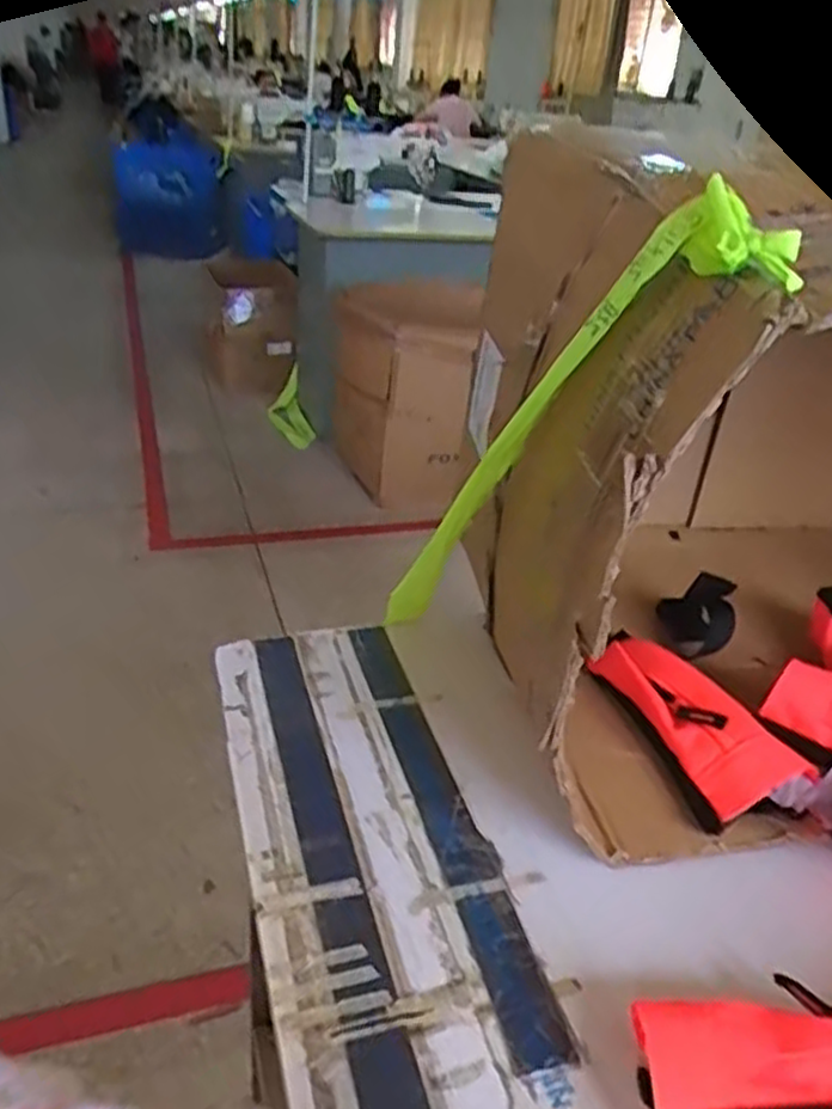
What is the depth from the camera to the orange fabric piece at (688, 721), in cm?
69.9
